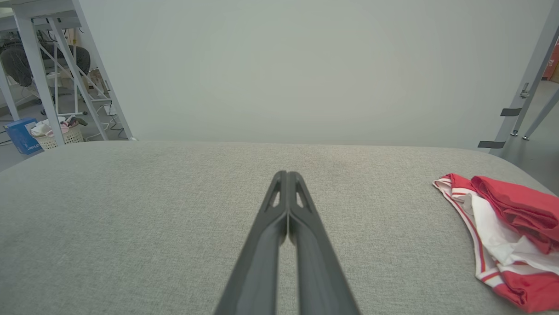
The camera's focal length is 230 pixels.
From the viewpoint of this photo, the garment near [510, 241] is 0.23 m away.
The picture puts the spot at pixel [186, 232] at a depth of 0.28 m.
From the viewpoint of this photo, the spot at pixel [150, 172] is 0.40 m away.
The z-distance from the camera to the spot at pixel [125, 225] is 0.29 m.
Seen from the camera, the spot at pixel [336, 104] lies at a depth of 0.63 m.
Of the two, the spot at pixel [373, 90] and the spot at pixel [234, 200], the one nearest the camera is the spot at pixel [234, 200].
